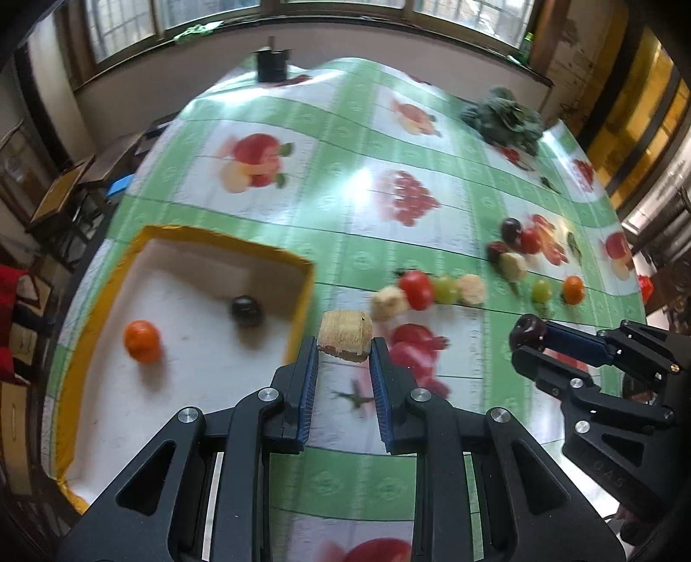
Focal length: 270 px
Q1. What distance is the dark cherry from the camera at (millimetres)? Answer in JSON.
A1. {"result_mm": 129}

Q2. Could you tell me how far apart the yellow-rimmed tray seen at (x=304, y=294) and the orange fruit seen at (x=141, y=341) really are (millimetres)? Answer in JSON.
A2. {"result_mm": 138}

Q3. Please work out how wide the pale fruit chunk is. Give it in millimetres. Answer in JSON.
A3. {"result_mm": 23}

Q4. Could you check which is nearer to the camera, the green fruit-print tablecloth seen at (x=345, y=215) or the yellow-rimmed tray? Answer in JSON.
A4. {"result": "yellow-rimmed tray"}

